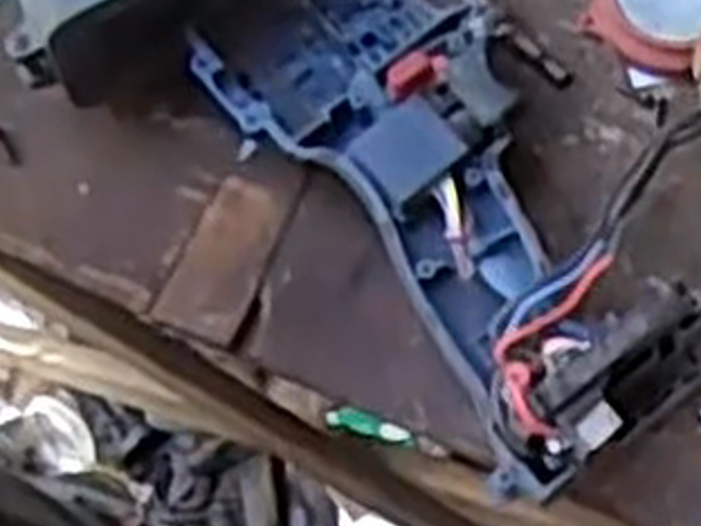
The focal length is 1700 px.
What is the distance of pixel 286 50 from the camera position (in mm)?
547

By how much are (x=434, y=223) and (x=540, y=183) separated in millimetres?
53

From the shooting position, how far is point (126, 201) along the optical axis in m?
0.551

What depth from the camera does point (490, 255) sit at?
51.3 centimetres

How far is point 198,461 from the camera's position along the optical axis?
4.570 feet

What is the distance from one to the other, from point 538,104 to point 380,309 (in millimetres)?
86

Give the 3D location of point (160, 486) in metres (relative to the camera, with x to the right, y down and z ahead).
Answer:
(-0.153, 0.181, 1.396)

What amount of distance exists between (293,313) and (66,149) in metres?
0.091

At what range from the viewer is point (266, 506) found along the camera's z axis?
1.392 meters

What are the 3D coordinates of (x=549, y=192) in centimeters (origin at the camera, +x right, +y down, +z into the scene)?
(6.4, -2.3, 54.6)

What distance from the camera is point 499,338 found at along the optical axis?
1.638 feet

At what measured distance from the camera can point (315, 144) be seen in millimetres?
524

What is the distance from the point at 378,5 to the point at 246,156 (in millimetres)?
65

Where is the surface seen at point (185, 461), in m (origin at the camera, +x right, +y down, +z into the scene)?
(-0.133, 0.161, 1.394)

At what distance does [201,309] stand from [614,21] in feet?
0.535

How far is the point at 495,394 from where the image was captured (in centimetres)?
49.3

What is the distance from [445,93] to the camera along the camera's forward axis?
515 mm

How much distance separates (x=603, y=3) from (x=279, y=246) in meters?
0.132
